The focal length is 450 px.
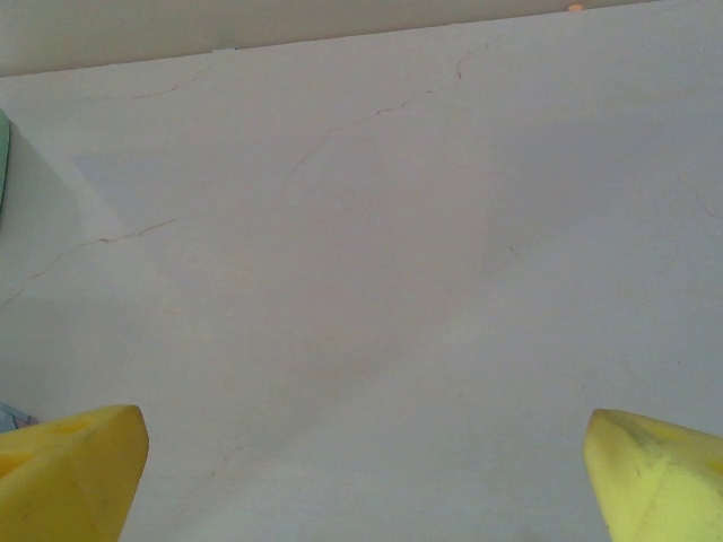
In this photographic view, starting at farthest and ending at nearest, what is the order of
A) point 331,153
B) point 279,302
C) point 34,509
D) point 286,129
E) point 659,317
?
point 286,129 → point 331,153 → point 279,302 → point 659,317 → point 34,509

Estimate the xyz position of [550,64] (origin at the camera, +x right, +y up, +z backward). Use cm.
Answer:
(13.2, 14.2, -30.3)

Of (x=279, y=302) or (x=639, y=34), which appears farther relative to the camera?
(x=639, y=34)

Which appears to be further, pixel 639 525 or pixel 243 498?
pixel 243 498

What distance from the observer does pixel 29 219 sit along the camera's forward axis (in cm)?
28.7

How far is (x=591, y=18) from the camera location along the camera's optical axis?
0.334 metres

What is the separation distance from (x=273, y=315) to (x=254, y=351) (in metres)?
0.020

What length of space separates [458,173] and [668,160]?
0.108m

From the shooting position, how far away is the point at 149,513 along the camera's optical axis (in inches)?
6.28

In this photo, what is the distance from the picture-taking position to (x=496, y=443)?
15.6 cm

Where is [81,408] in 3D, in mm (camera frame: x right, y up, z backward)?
(-121, -60, -191)

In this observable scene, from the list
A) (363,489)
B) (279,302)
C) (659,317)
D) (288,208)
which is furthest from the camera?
(288,208)

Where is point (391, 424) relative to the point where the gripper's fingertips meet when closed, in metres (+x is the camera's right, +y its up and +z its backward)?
(0.011, -0.024, -0.073)

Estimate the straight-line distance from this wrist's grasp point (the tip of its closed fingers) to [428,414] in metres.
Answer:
0.079

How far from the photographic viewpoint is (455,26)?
363 millimetres

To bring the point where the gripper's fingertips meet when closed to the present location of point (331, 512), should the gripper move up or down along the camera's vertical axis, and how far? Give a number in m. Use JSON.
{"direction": "down", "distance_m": 0.049}

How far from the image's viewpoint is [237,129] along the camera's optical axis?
0.316 meters

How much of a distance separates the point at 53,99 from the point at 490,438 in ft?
1.519

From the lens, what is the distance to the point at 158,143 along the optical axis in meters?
0.321

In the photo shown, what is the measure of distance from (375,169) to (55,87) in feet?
1.172

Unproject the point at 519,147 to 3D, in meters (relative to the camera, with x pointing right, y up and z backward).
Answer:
(0.092, 0.071, -0.254)

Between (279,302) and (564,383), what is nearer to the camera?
(564,383)

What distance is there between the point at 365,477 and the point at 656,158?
0.217 m

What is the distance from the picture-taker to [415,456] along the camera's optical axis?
0.157 meters

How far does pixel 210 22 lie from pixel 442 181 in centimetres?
31.3

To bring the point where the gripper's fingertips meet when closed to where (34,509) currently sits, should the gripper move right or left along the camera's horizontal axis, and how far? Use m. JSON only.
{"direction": "left", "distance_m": 0.049}

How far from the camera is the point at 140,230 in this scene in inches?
10.28
